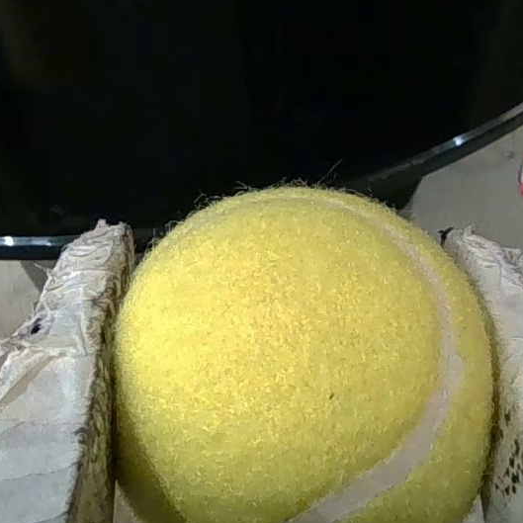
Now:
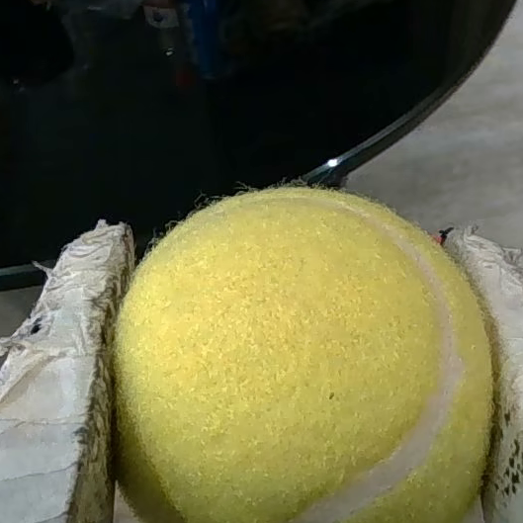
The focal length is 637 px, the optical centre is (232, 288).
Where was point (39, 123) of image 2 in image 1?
[162, 38]
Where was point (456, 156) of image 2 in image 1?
out of view
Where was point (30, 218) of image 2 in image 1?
[176, 162]
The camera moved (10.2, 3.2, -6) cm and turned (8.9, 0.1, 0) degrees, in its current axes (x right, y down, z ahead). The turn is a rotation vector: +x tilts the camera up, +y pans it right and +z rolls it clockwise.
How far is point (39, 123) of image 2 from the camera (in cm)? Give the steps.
Match in image 1: (162, 38)
Lens distortion: small
With the camera's turn undone = (162, 38) rotated by (-8.9, -0.1, 0) degrees = (164, 146)
Shift in x = 164 - 39 = 125 px
Pixels from centre = 164 - 232 = -68 px
Depth = (focal length * move right - pixels from centre * move ahead) / shift = (637 * 10.2 - (-68) * (-6)) / 125 = (6497.4 - 408) / 125 = 6089.4 / 125 = 48.7 cm
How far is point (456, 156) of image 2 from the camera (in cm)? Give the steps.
Match in image 1: out of view, so can't triangulate
Depth by eye: about 102.1 cm
